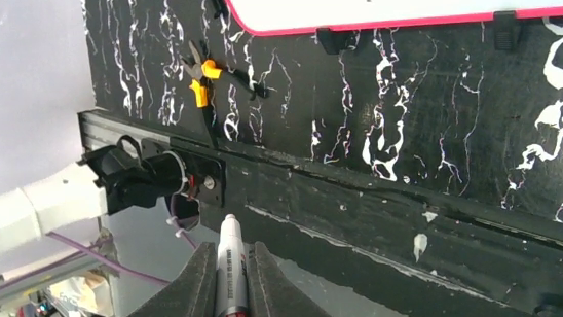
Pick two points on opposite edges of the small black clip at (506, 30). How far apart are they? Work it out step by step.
True span ≈ 2.7 cm
Edge pixels: (506, 11), (506, 50)
Span in pixels = 50 − 11 = 39 px
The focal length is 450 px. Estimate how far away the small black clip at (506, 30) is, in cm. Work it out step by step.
Depth = focal length × true span / span in pixels = 450 × 2.7 / 39 = 31.2 cm
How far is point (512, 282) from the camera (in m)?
0.38
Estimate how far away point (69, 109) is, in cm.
86.2
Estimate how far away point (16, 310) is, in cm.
143.2
